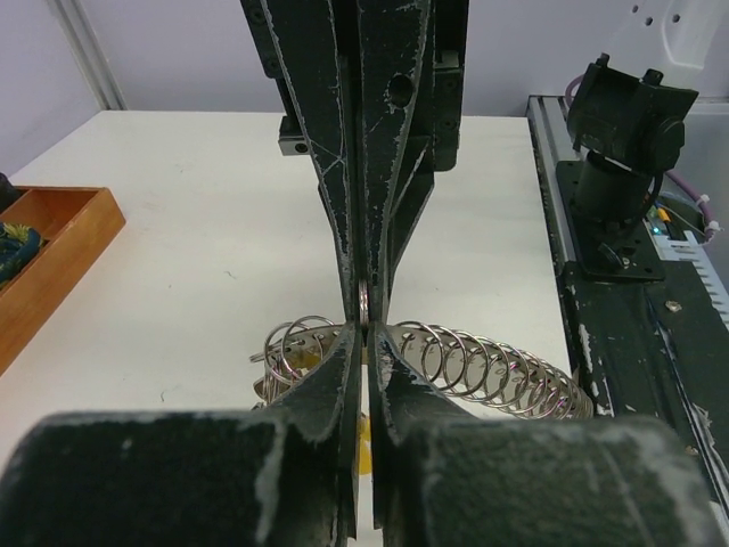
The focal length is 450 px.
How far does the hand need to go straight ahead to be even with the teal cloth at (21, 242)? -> 0.203 m
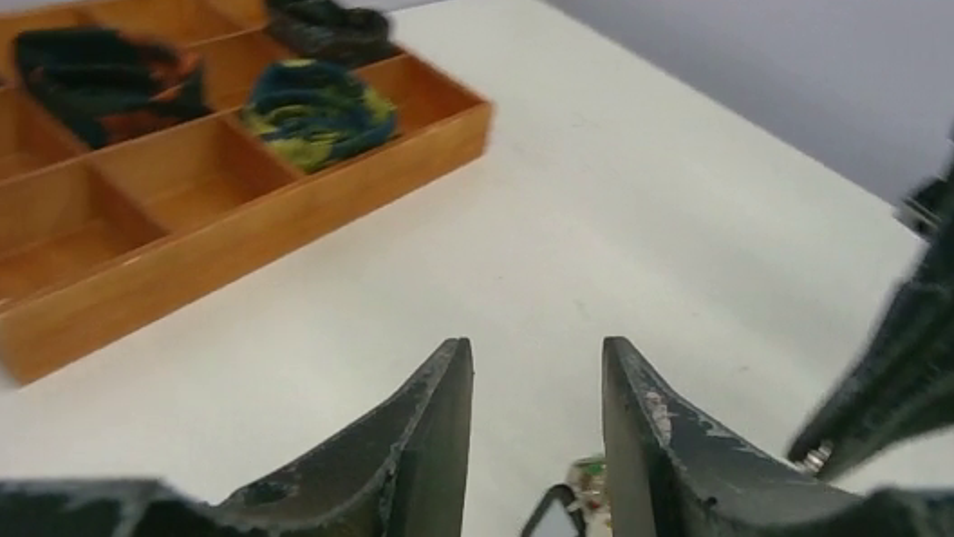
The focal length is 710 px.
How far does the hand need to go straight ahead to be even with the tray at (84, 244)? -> 0.183 m
